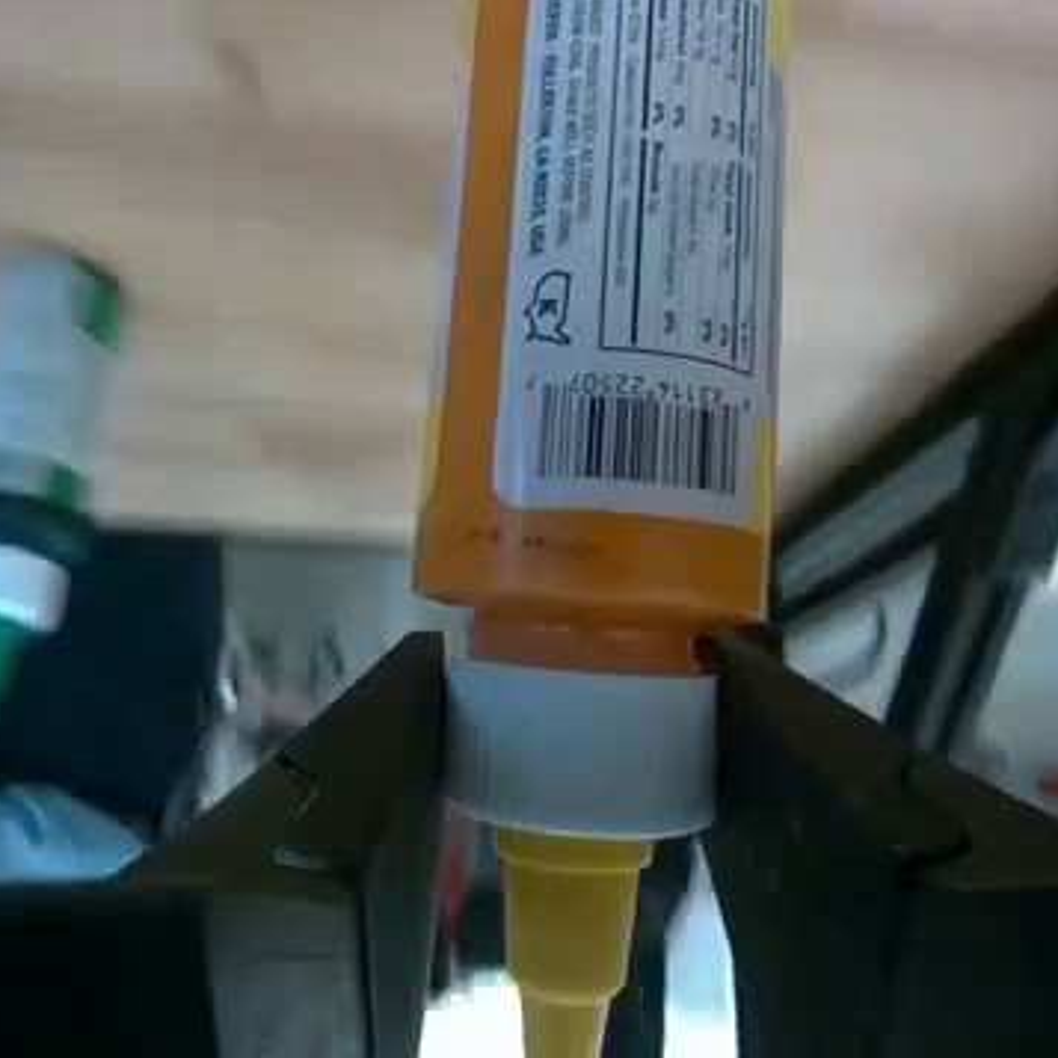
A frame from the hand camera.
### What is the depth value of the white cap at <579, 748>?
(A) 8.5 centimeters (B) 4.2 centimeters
(A) 8.5 centimeters

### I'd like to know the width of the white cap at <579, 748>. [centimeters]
1.4 centimeters

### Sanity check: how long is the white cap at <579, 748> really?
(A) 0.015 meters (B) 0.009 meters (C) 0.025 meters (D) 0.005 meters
(C) 0.025 meters

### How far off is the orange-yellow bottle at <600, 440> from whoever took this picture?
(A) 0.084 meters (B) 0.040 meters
(A) 0.084 meters

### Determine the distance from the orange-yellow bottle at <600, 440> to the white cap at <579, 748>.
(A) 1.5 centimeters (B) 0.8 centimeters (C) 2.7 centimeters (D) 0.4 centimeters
(C) 2.7 centimeters

